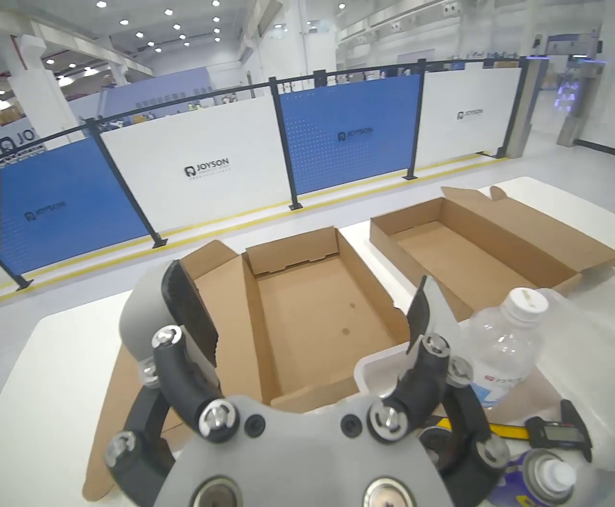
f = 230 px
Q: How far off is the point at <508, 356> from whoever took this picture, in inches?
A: The depth is 8.0 in.
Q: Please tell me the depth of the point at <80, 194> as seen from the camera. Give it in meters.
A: It's roughly 1.906 m from the lens.
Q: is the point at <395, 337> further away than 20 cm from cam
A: Yes
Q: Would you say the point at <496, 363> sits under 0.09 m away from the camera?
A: No
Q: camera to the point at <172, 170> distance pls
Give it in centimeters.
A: I'd say 204.6 cm.
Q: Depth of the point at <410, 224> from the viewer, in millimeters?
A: 581 mm.
